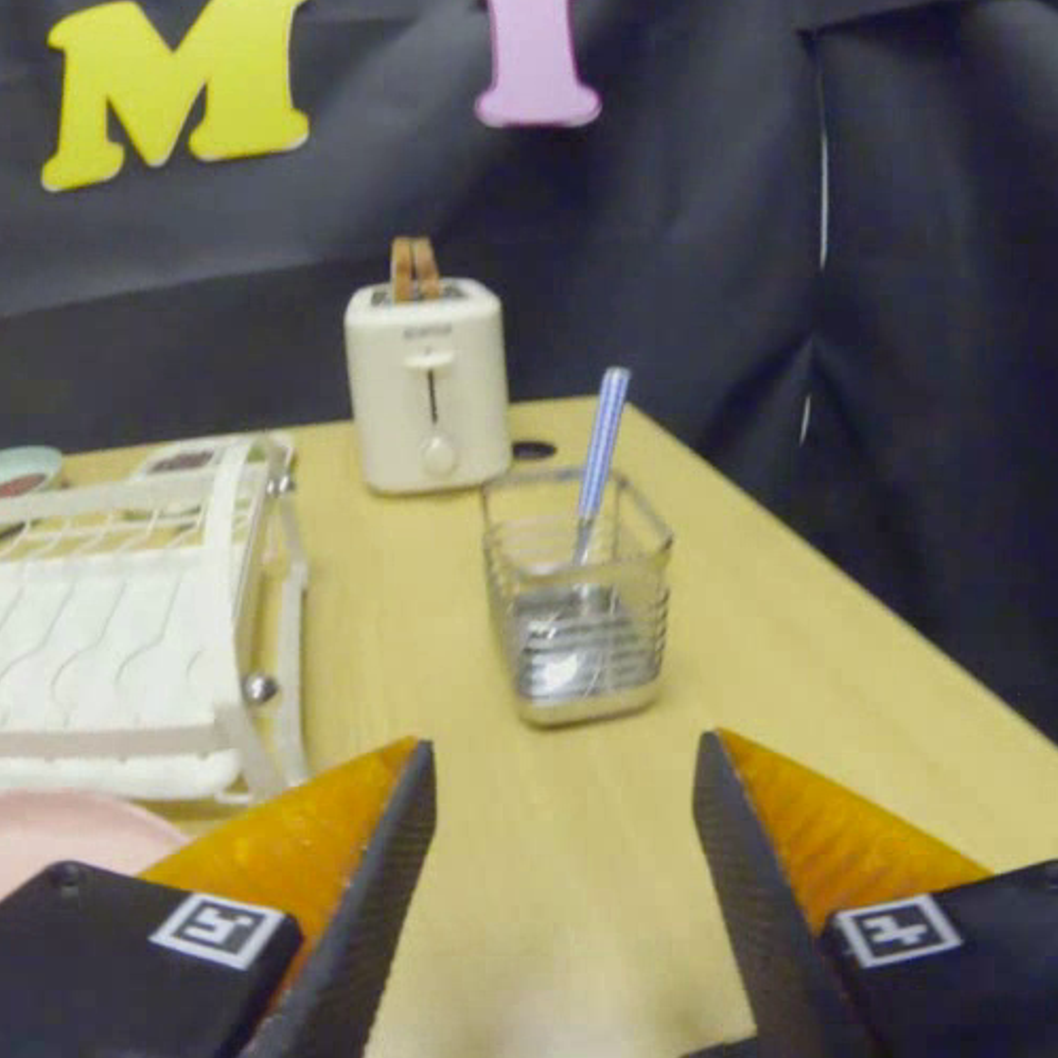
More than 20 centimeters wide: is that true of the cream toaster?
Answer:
nope
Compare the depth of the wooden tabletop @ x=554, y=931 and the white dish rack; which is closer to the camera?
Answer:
the wooden tabletop
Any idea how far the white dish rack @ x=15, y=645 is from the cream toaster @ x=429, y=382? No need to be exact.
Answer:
approximately 37 centimeters
